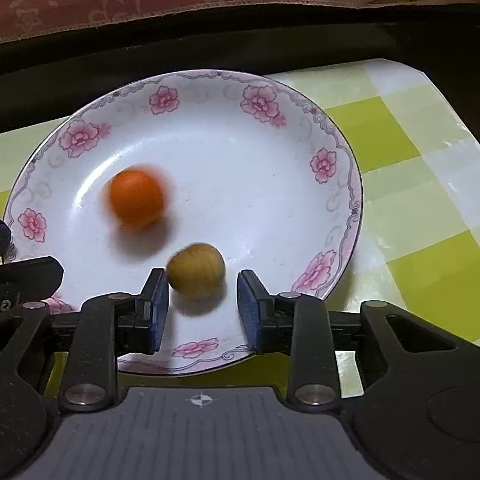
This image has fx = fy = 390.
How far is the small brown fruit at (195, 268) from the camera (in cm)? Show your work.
True size ≈ 2.3 cm
Endpoints: (194, 243), (198, 301)
Size in the image = √((198 − 194)² + (301 − 243)²) = 58 px
Depth = focal length × true size / size in the image = 390 × 2.3 / 58 = 15.5 cm
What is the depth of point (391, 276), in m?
0.18
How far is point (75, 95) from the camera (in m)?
0.28
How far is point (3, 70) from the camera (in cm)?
26.0
